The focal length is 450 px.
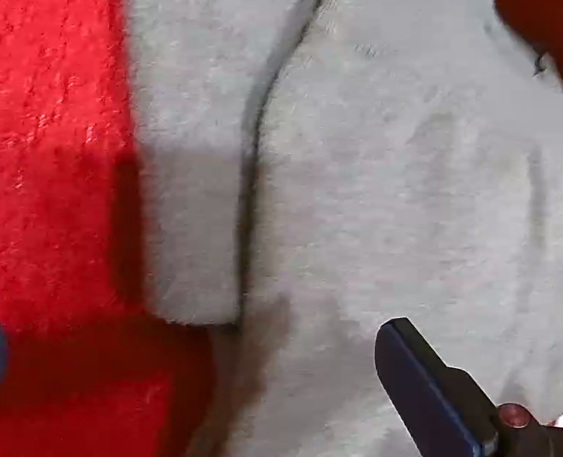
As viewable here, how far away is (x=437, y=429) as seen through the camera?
0.083 metres

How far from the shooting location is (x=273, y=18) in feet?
0.467

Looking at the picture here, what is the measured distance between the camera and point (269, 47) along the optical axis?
0.141 m

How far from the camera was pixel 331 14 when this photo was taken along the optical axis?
151 millimetres

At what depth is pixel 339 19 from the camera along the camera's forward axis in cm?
15.3

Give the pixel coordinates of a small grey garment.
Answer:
[388,204]
